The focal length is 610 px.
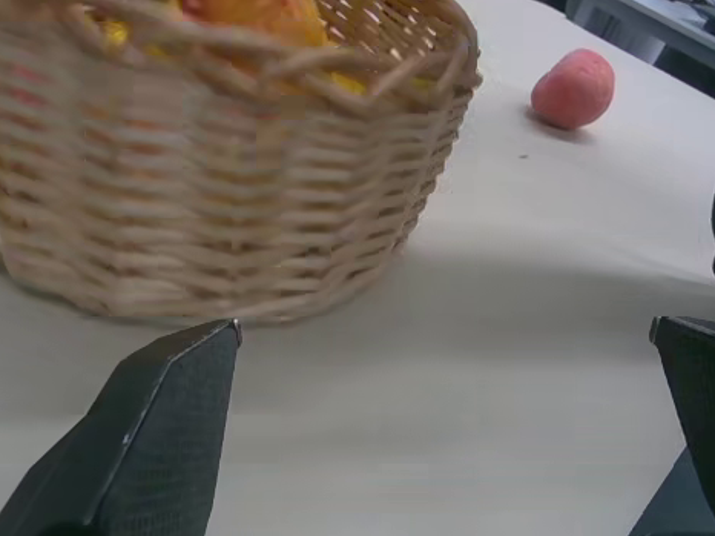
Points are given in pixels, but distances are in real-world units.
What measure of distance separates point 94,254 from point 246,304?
50 millimetres

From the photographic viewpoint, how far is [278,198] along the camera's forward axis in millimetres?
182

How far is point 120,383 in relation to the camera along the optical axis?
0.071 m

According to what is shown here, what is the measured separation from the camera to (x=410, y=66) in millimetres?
169

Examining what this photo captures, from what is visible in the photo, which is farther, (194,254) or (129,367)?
(194,254)

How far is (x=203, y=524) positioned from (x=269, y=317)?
0.138 metres

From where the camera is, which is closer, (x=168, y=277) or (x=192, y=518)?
(x=192, y=518)

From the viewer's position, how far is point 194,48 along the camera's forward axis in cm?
14.8

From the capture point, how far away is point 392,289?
0.868 feet

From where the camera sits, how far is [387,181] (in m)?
0.197

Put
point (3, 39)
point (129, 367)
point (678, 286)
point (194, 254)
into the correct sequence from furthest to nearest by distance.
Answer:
point (678, 286), point (194, 254), point (3, 39), point (129, 367)

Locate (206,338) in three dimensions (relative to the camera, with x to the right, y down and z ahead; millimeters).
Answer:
(-22, 10, 88)

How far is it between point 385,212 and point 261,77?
0.073 meters

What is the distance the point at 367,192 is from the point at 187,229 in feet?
0.184

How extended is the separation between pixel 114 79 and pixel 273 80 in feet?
0.128

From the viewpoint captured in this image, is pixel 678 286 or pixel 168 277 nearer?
pixel 168 277

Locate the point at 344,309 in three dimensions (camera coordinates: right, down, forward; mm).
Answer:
(-5, 17, 247)

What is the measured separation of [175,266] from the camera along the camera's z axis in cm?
19.4

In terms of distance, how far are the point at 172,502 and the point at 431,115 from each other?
0.144 m

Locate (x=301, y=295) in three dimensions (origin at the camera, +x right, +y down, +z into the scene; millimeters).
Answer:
(-20, 10, 215)

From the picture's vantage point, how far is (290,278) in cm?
20.7

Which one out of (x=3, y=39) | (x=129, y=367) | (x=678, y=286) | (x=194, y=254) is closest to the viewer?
(x=129, y=367)

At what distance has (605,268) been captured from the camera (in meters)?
0.331
